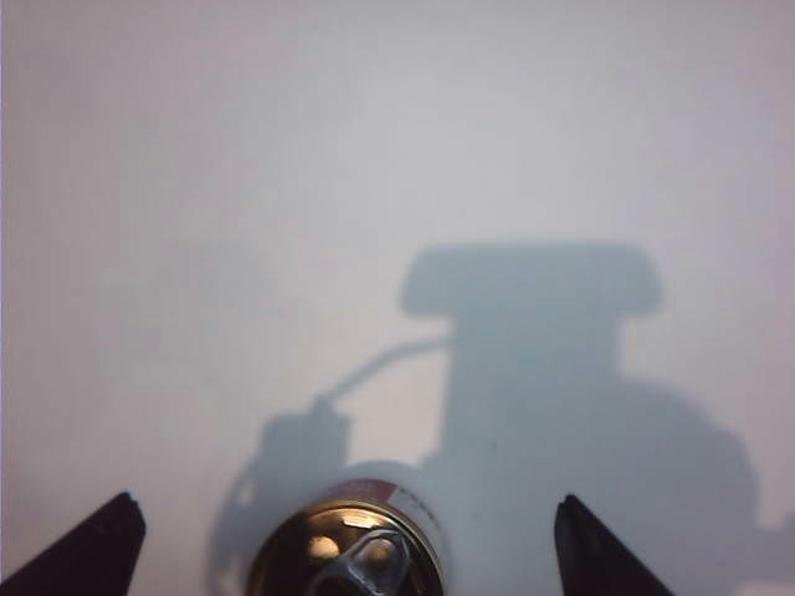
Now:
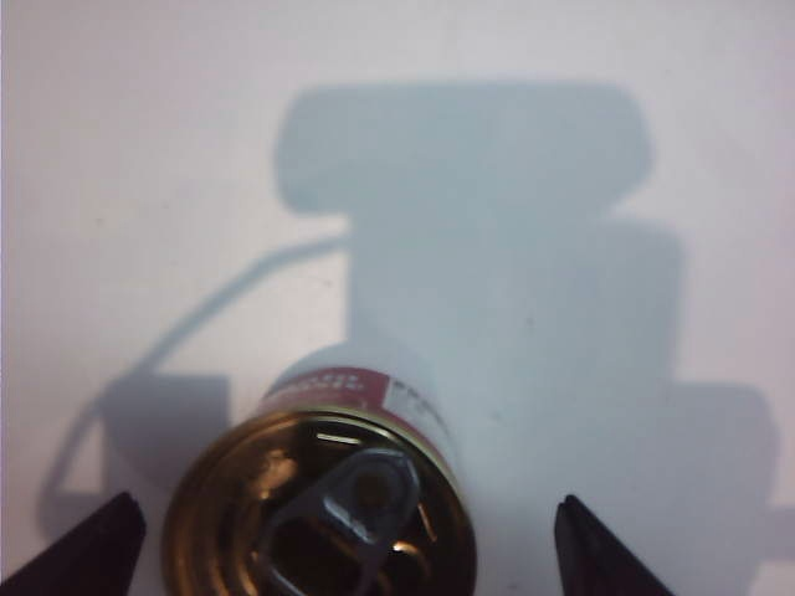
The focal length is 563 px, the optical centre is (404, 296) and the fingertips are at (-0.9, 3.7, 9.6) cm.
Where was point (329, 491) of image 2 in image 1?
[351, 559]
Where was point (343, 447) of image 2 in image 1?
[361, 530]
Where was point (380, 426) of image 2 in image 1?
[384, 514]
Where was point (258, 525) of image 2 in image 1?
[305, 584]
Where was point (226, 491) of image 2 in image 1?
[286, 558]
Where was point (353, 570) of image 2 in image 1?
out of view
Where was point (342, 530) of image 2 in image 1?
[359, 586]
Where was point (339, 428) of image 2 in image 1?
[359, 517]
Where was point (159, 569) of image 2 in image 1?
out of view
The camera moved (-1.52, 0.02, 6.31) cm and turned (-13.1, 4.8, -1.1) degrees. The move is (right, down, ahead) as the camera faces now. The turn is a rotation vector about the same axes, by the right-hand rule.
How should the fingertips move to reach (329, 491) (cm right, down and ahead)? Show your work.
In image 1: (351, 559)
Lens distortion: small
With the camera's turn undone = (351, 559) rotated by (13.1, -4.8, 1.1) degrees = (305, 416)
Disparity in y = 416 - 491 = -75 px
Pixels from centre = 416 - 296 = 120 px
Depth = (focal length * move down - pixels from centre * move ahead) / disparity = (563 * 0.02 - 120 * 6.31) / (-75) = (11.26 - 757.2) / (-75) = -745.94 / (-75) = 9.9 cm
Right of the camera = (x - centre x) * depth / focal length = (329 - 404) * 9.9 / 563 = -1.3 cm
Down from the camera = (y - centre y) * depth / focal length = (491 - 296) * 9.9 / 563 = 3.4 cm
From the fingertips = (right, down, depth) - fingertips = (-1.3, 3.4, 9.9) - (-0.9, 3.7, 9.6) = (-0.4, -0.3, 0.3) cm
If I closed now, would that point be between the fingertips? yes
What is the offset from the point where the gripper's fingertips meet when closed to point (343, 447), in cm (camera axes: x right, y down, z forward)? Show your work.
In image 1: (361, 530)
Lens distortion: small
With the camera's turn undone = (361, 530) rotated by (13.1, -4.8, 1.1) degrees = (314, 390)
Disparity in y = 390 - 447 = -57 px
Pixels from centre = 390 - 296 = 94 px
Depth = (focal length * move down - pixels from centre * move ahead) / disparity = (563 * 0.02 - 94 * 6.31) / (-57) = (11.26 - 593.14) / (-57) = -581.88 / (-57) = 10.2 cm
Right of the camera = (x - centre x) * depth / focal length = (343 - 404) * 10.2 / 563 = -1.1 cm
Down from the camera = (y - centre y) * depth / focal length = (447 - 296) * 10.2 / 563 = 2.7 cm
From the fingertips = (right, down, depth) - fingertips = (-1.1, 2.7, 10.2) - (-0.9, 3.7, 9.6) = (-0.2, -1.0, 0.6) cm
If I closed now, would that point be between the fingertips? maybe
